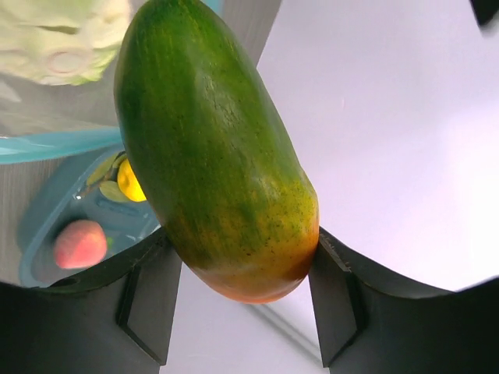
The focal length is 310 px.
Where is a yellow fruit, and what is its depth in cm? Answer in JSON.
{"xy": [130, 183], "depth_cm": 49.6}
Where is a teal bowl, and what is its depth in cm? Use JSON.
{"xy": [47, 214], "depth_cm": 42.2}
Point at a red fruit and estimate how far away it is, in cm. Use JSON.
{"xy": [79, 243], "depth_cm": 44.3}
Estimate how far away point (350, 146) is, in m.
0.599
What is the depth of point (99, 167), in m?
0.462
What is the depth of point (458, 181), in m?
0.513
